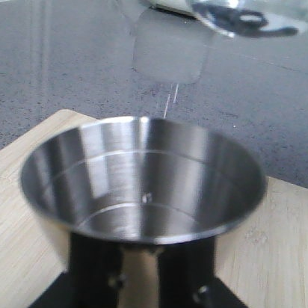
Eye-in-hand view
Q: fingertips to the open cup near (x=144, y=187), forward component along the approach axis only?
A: Around 1.0cm forward.
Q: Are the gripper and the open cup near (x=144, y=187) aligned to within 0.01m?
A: No
